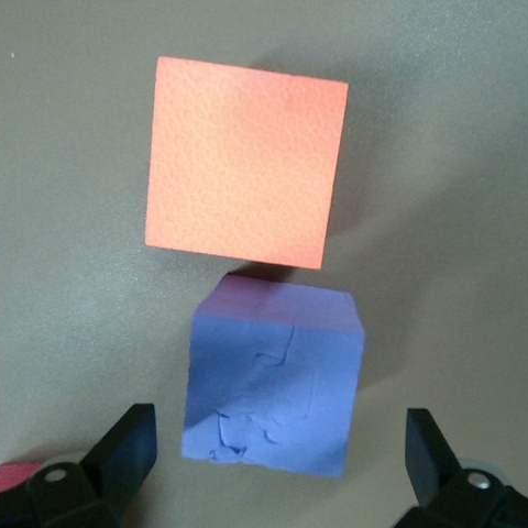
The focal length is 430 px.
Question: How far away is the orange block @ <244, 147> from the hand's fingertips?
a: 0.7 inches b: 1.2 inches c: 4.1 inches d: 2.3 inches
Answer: c: 4.1 inches

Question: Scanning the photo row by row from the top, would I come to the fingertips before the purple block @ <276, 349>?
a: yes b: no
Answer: b: no

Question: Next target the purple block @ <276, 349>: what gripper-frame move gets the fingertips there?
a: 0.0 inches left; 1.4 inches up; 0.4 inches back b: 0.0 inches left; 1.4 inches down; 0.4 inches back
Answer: a: 0.0 inches left; 1.4 inches up; 0.4 inches back

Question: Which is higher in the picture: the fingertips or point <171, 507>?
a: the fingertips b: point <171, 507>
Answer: a: the fingertips

